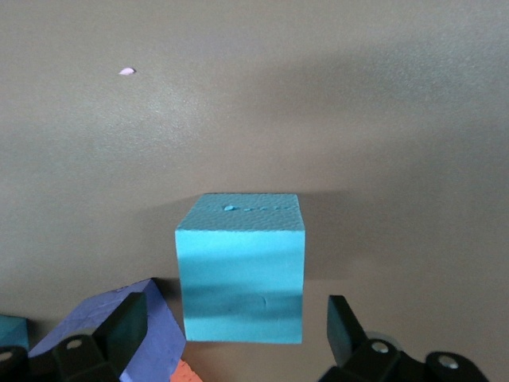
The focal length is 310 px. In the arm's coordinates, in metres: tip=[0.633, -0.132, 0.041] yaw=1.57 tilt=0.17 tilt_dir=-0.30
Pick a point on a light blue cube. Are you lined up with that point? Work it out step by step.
Light blue cube: pixel (241, 267)
Where the gripper would land: (237, 311)
Offset right in the picture ≈ 0.004 m
Offset up in the picture ≈ 0.032 m
Picture right, in the arm's axes = (cos(yaw), sin(yaw)) = (cos(1.57), sin(1.57)) = (0.001, 1.000)
Picture up, in the arm's axes = (-sin(yaw), cos(yaw)) = (-1.000, 0.001)
Move = offset right × picture right + offset up × picture up = 0.004 × (0.001, 1.000) + 0.032 × (-1.000, 0.001) = (-0.032, 0.004) m
Goal = tip + move = (0.633, -0.132) + (-0.032, 0.004) = (0.601, -0.128) m
Distance to move = √((-0.032)² + 0.004²) = 0.032 m
Lined up (within 0.02 m)? 0.032 ≥ 0.02, so no
